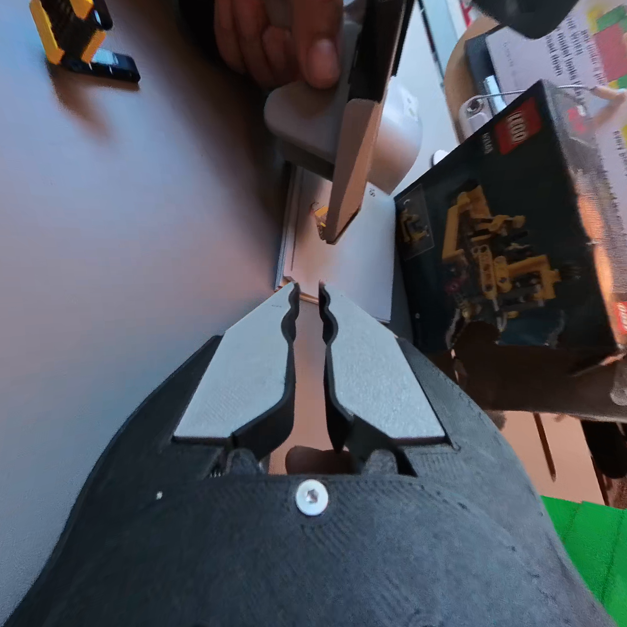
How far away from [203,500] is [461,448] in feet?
0.182

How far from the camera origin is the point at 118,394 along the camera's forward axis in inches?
4.37

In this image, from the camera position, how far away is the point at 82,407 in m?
0.104

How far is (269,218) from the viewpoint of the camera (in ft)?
0.560

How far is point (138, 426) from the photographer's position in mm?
65

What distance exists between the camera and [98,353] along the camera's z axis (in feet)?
0.359

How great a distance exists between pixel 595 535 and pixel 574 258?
225 mm

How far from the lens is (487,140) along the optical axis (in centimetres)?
16.7

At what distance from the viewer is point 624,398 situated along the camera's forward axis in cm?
14.0

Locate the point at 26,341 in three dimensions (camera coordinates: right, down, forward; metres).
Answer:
(-0.106, 0.010, 0.098)

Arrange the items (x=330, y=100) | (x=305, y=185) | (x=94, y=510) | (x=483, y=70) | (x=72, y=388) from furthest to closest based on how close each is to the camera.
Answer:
(x=483, y=70), (x=305, y=185), (x=330, y=100), (x=72, y=388), (x=94, y=510)

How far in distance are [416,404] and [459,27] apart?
0.679 metres

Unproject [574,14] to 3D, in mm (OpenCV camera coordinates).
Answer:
(188, -216, 197)

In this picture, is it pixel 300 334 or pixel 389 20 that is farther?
pixel 300 334

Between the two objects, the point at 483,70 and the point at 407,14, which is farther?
the point at 483,70

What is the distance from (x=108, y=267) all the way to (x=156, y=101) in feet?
0.315

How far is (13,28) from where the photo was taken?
11.2cm

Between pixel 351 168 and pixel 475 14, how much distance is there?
851 mm

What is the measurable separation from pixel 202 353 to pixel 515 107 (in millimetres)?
206

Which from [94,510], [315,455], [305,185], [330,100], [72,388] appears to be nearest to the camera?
[94,510]

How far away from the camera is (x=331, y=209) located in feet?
0.462

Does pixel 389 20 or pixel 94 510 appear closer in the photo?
pixel 94 510

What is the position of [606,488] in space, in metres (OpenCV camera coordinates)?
(2.436, 1.460, 2.315)
